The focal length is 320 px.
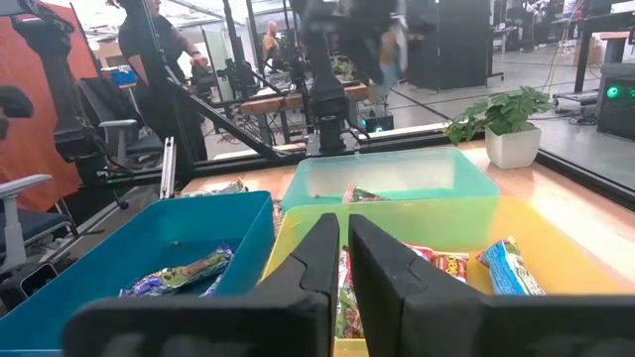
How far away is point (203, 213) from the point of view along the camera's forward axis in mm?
459

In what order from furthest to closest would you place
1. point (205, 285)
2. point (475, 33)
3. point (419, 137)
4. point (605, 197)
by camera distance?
point (475, 33) → point (419, 137) → point (605, 197) → point (205, 285)

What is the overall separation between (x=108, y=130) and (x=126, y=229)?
2131mm

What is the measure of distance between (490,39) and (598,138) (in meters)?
1.98

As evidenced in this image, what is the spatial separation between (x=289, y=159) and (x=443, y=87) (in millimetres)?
3944

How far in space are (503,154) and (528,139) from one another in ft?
0.14

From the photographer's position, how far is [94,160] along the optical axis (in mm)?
776

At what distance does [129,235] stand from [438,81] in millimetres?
4332

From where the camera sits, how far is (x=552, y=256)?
28.1 centimetres

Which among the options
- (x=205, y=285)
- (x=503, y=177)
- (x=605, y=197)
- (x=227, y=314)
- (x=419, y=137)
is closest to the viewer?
(x=227, y=314)

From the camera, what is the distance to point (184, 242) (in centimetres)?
47.4

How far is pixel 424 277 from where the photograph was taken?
6.4 cm

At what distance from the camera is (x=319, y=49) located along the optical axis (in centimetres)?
67.8

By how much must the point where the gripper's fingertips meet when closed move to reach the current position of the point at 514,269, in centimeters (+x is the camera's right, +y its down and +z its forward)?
(17.0, 6.4, 18.4)

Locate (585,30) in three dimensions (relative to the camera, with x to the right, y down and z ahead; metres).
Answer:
(2.427, -1.349, 2.885)

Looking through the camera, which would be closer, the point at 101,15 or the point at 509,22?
the point at 101,15

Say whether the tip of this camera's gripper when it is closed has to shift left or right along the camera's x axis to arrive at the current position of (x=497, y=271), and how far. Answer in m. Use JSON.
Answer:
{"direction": "right", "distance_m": 0.160}

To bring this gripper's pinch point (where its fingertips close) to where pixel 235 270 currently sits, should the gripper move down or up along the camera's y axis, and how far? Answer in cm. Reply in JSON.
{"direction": "down", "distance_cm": 6.7}

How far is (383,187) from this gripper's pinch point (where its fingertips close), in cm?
45.1

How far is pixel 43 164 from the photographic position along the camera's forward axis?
6.571 feet

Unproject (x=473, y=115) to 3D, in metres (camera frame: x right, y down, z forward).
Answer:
(0.272, -0.111, 0.558)

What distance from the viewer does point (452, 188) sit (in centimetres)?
51.3

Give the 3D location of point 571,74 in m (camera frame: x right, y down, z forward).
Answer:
(2.835, -1.164, 3.550)

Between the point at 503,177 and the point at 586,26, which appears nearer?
the point at 503,177

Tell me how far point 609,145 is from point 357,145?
105.82 inches

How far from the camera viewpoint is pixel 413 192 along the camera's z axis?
1.739 feet
